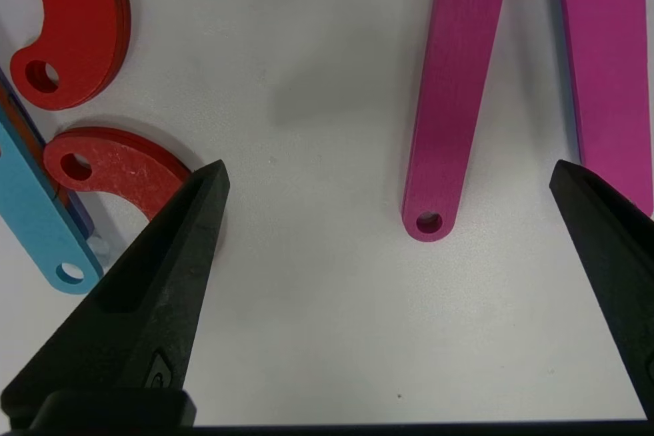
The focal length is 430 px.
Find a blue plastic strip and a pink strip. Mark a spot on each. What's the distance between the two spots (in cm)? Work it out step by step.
Blue plastic strip: pixel (10, 177), depth ~ 13.7 cm
Pink strip: pixel (437, 117), depth ~ 13.2 cm
Offset across the image ~ 13.7 cm
Depth offset = 13.7 - 13.2 = 0.5 cm
Straight-line distance = sqrt(offset across the image**2 + depth offset**2) = sqrt(13.7**2 + 0.5**2) = 13.7 cm
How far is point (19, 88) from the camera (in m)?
0.127
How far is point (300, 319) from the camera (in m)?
0.179
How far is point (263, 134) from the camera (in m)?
0.143
